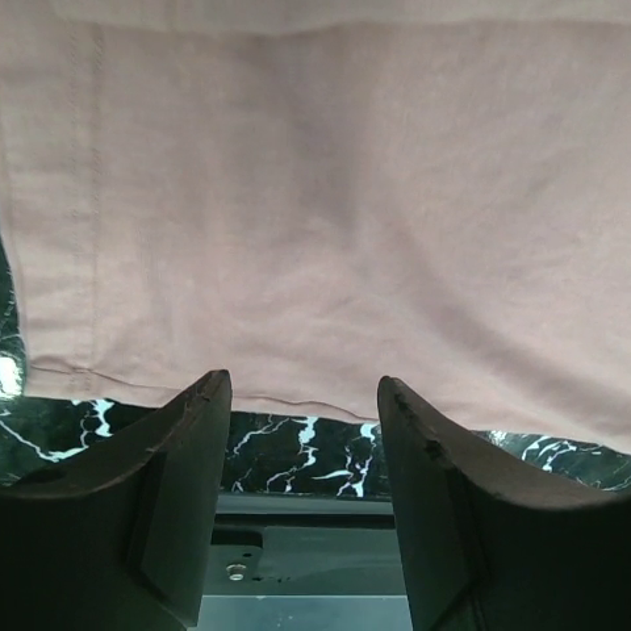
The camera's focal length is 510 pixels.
The pink cloth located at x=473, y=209 is on the left or the right of the end effector?
Answer: Right.
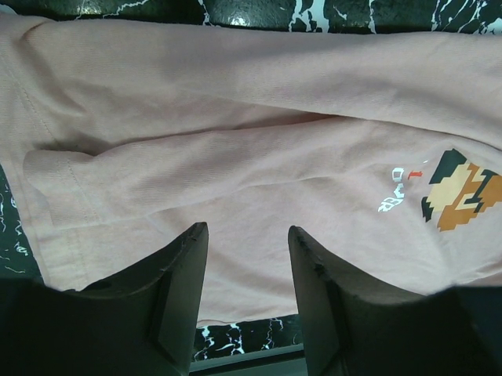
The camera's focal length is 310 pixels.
The pink cloth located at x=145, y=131 is on the left or the right of the end effector?
Answer: Left.
